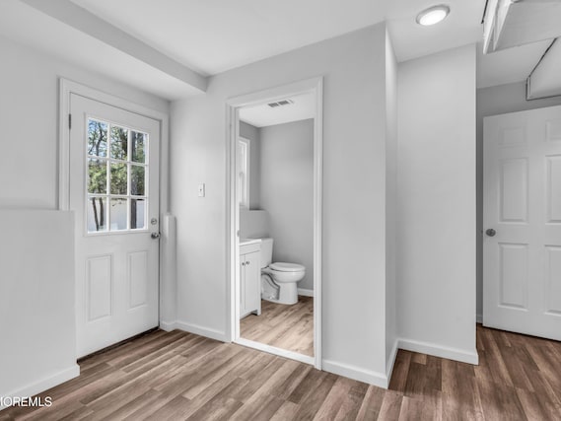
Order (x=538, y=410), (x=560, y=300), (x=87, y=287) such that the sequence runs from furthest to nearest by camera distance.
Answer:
(x=560, y=300) > (x=87, y=287) > (x=538, y=410)

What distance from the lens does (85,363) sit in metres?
2.20

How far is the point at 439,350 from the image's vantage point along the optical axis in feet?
7.95

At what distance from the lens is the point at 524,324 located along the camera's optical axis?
2.83 meters

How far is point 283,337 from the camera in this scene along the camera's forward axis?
273cm

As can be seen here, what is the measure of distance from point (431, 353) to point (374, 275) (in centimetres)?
99

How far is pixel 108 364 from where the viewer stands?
7.22ft

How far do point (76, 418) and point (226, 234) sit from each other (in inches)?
59.3

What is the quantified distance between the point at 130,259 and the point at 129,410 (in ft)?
4.01

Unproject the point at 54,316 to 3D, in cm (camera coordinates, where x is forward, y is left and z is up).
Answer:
(193, 146, -69)

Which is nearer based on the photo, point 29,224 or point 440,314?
point 29,224

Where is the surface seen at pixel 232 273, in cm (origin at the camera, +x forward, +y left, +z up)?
(263, 42, -54)

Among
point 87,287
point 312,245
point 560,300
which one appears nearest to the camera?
point 87,287

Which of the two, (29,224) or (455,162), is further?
(455,162)

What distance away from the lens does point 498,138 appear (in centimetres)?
293

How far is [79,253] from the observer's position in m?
2.24

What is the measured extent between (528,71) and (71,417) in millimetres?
4271

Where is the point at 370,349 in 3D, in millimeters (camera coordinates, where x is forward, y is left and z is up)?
(2025, -581, -905)

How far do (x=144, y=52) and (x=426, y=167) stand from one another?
7.50ft

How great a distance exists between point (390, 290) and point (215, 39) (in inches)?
86.5

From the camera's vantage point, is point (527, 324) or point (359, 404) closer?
point (359, 404)

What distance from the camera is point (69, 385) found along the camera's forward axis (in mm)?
1933

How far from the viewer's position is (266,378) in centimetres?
207
